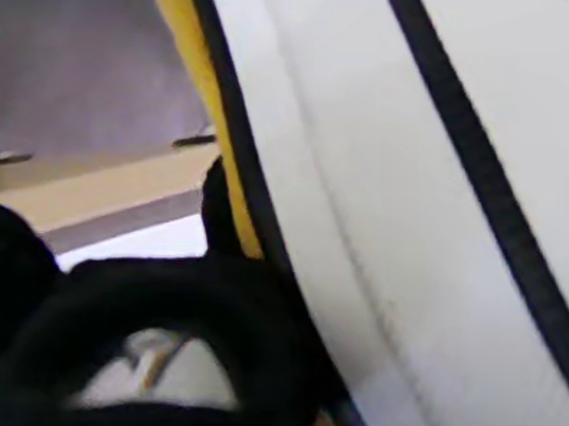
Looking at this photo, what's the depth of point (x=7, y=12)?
46.1 centimeters
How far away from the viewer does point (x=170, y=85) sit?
53.3 centimeters
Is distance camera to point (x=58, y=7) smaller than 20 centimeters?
Nope
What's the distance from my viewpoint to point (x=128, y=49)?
51.2 centimeters
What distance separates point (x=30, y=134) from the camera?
47.2 centimeters
